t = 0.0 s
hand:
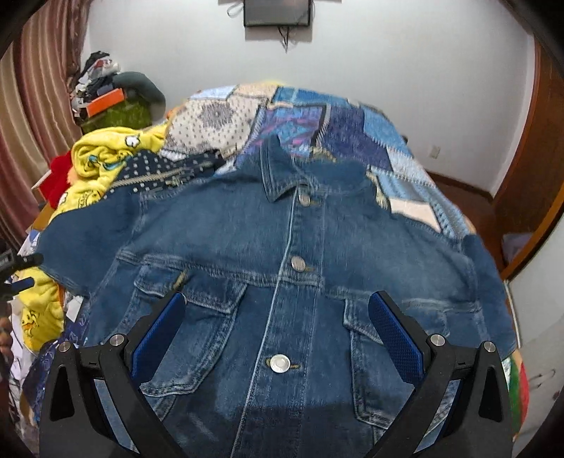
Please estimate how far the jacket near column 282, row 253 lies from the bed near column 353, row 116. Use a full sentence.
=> The jacket near column 282, row 253 and the bed near column 353, row 116 are 51.4 centimetres apart.
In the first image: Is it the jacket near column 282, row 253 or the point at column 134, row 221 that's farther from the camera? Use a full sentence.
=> Out of the jacket near column 282, row 253 and the point at column 134, row 221, the one further from the camera is the point at column 134, row 221.
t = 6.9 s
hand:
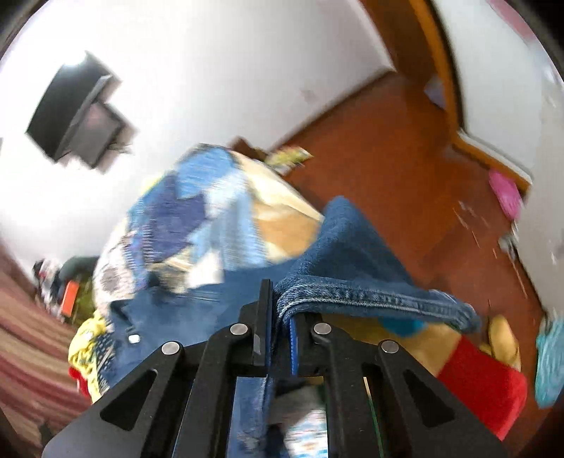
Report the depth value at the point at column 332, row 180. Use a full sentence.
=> Looking through the camera, the point at column 332, row 180 is about 109.8 centimetres away.
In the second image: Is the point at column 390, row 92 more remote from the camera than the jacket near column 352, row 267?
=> Yep
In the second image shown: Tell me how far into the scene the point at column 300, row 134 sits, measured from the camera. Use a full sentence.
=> The depth of the point at column 300, row 134 is 152.0 centimetres.
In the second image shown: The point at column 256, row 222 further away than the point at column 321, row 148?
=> Nope
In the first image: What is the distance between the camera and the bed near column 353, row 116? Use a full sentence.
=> Relative to the camera, the bed near column 353, row 116 sits at a depth of 53.0 centimetres.
